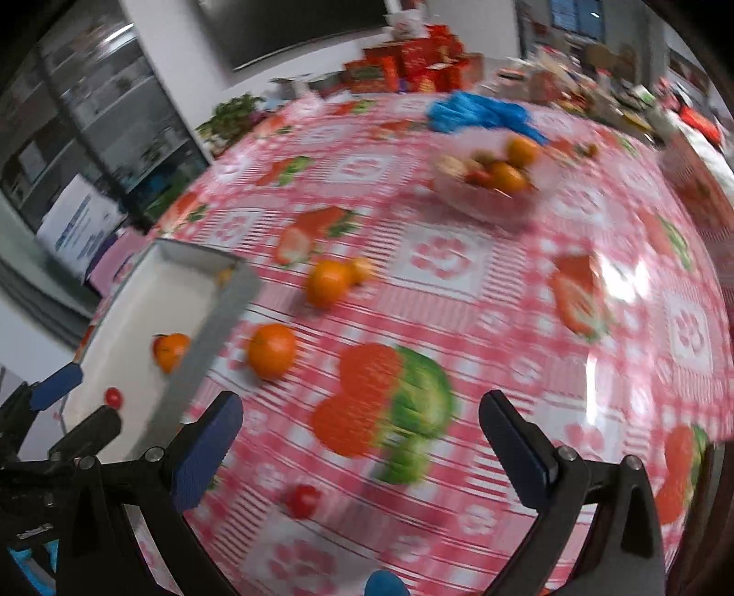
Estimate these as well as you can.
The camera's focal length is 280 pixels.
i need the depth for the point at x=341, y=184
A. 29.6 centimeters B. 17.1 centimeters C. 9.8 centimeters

A. 29.6 centimeters

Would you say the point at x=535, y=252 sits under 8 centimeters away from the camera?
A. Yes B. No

B. No

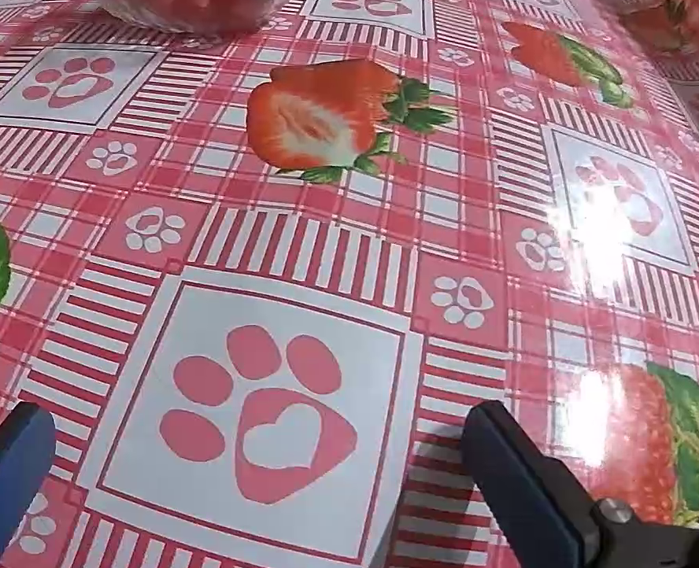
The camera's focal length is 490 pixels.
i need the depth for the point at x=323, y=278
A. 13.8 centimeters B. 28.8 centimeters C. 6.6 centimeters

A. 13.8 centimeters

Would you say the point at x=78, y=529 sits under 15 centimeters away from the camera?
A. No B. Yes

B. Yes

